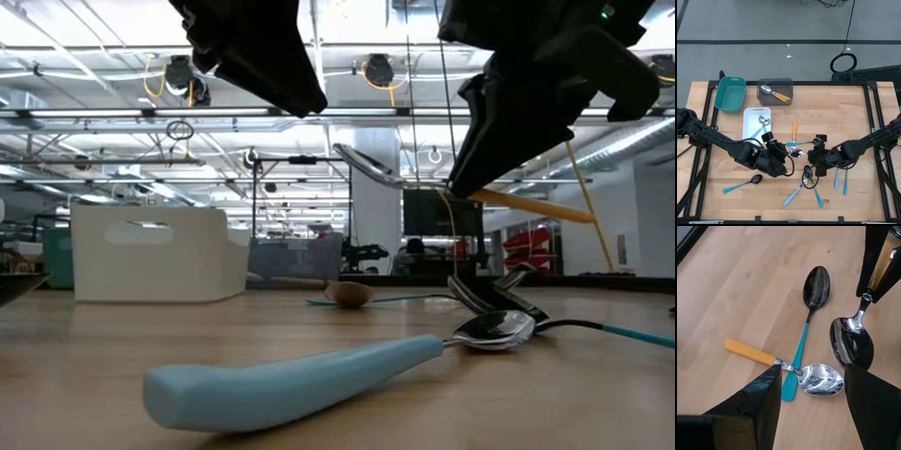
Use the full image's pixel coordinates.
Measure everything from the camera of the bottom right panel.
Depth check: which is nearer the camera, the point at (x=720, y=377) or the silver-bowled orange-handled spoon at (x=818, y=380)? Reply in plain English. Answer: The silver-bowled orange-handled spoon at (x=818, y=380), by the look of it.
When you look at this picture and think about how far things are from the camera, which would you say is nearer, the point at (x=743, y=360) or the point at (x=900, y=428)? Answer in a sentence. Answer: The point at (x=900, y=428) is nearer the lens.
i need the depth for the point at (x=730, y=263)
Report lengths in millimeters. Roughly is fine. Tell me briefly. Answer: Around 415 mm.
